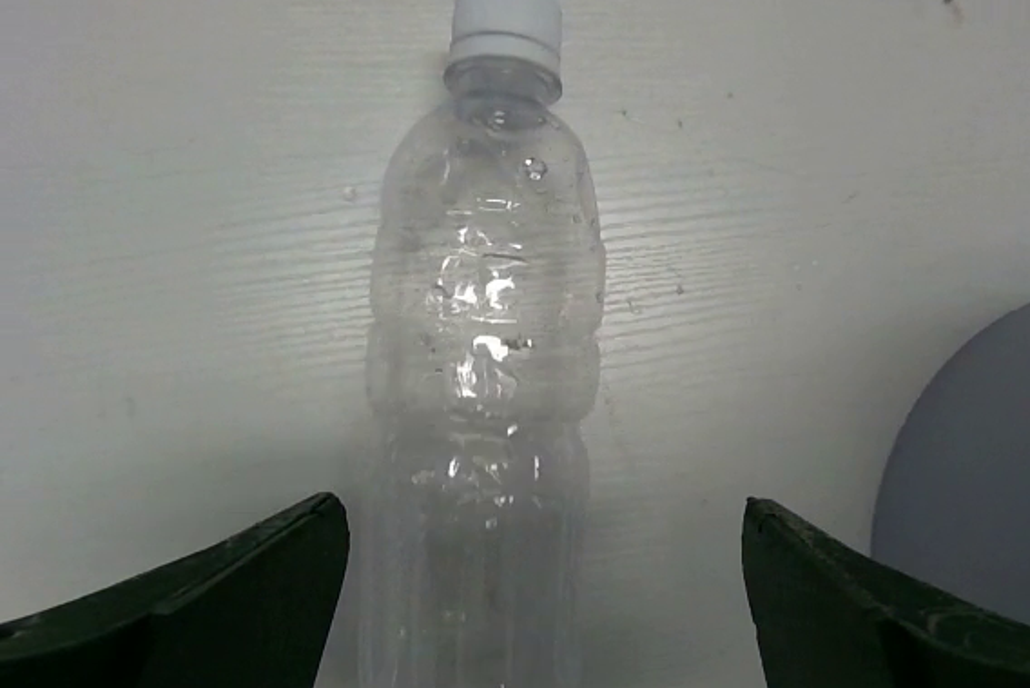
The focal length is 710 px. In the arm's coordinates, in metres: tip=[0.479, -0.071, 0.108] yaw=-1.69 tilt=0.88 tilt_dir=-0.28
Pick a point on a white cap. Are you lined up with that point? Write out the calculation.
White cap: pixel (506, 24)
Where the gripper would land if lowered vertically: (502, 478)
Gap right in the picture ≈ -0.004 m
Gap up in the picture ≈ 0.121 m
Picture right, in the arm's axes = (cos(yaw), sin(yaw)) = (cos(-1.69), sin(-1.69)) = (-0.119, -0.993)
Picture up, in the arm's axes = (-sin(yaw), cos(yaw)) = (0.993, -0.119)
Move = gap right * picture right + gap up * picture up = -0.004 * (-0.119, -0.993) + 0.121 * (0.993, -0.119) = (0.121, -0.010) m
Target = tip + move = (0.479, -0.071) + (0.121, -0.010) = (0.600, -0.081) m
Length of the move = sqrt(0.121^2 + (-0.010)^2) = 0.121 m
Lined up (within 0.02 m)? 0.121 >= 0.02, so no
